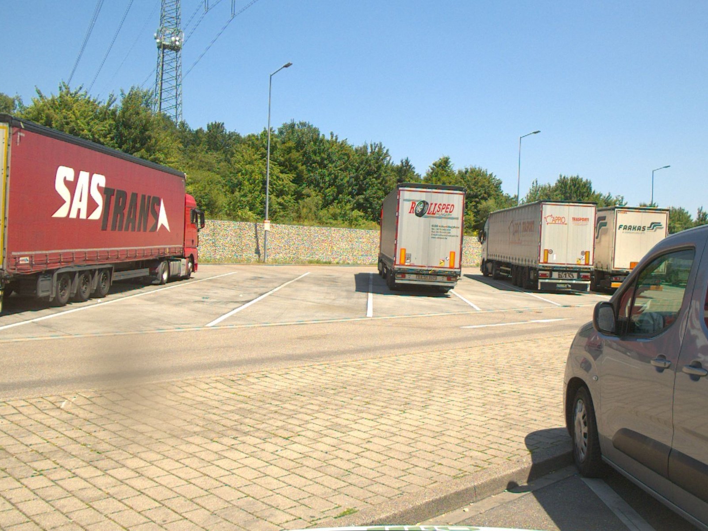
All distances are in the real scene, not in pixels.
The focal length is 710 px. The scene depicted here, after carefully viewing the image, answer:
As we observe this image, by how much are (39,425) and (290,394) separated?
92.7 inches

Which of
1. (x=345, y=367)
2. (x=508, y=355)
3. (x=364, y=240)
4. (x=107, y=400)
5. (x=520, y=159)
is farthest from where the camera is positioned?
(x=520, y=159)

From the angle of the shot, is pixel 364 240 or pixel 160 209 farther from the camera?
pixel 364 240

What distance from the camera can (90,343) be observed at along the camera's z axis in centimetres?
1234

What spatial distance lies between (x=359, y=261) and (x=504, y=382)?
46.8m

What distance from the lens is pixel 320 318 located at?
18.0 metres

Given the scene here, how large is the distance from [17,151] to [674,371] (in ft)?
47.8

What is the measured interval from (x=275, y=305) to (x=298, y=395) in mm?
13746

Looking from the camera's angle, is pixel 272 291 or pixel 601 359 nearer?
pixel 601 359

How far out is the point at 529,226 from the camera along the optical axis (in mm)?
34010

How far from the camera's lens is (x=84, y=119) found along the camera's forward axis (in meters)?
43.4

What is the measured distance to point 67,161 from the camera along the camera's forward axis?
17.5m

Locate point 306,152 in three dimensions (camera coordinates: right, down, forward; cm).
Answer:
(-379, -860, 5727)

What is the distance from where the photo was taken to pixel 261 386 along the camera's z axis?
25.3 ft

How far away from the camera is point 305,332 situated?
1460 centimetres

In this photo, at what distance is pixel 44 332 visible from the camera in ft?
45.5

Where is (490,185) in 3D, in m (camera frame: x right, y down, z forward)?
(13.60, -7.64, 70.88)

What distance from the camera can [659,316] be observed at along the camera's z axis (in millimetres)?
4410

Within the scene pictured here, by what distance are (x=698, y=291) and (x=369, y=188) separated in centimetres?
5651

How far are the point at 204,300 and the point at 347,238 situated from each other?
33379mm

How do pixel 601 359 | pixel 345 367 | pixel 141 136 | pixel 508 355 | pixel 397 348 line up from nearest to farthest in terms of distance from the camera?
1. pixel 601 359
2. pixel 345 367
3. pixel 508 355
4. pixel 397 348
5. pixel 141 136

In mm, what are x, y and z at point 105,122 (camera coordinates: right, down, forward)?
(-15261, -8423, 44706)
